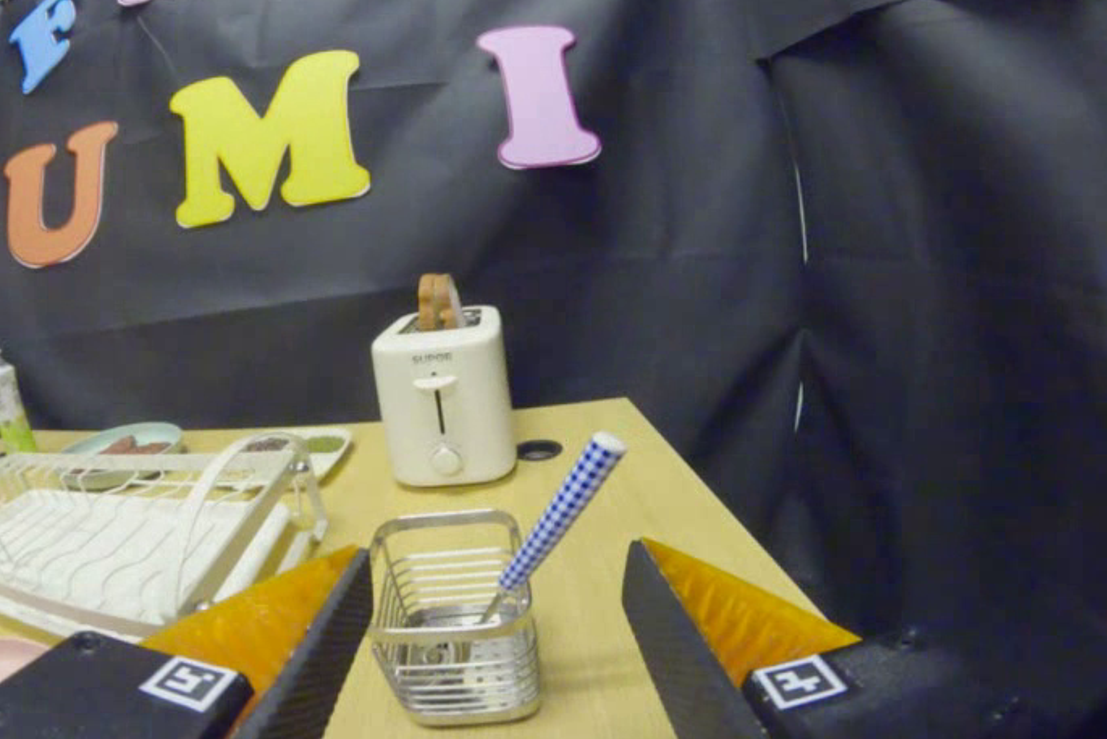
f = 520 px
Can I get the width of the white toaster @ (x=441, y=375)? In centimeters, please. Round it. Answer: 12 centimeters.
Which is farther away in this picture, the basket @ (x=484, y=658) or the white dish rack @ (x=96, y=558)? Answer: The white dish rack.
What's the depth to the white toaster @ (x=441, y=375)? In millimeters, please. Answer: 459 millimeters.
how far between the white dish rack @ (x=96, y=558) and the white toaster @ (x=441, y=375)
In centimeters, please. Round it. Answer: 39 centimeters.
